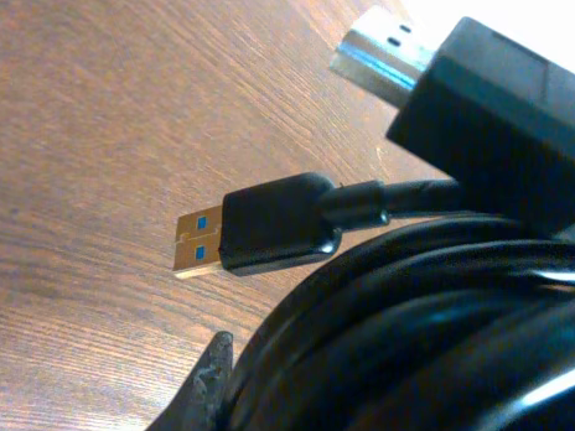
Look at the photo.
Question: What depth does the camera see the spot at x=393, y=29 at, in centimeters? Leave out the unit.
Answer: 9

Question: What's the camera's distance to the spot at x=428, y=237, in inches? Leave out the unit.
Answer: 4

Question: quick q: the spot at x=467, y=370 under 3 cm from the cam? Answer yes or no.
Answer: no

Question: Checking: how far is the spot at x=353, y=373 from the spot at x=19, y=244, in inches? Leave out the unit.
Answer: 7

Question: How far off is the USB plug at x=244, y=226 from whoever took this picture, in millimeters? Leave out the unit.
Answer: 120

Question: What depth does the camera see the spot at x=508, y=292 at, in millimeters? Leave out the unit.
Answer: 79

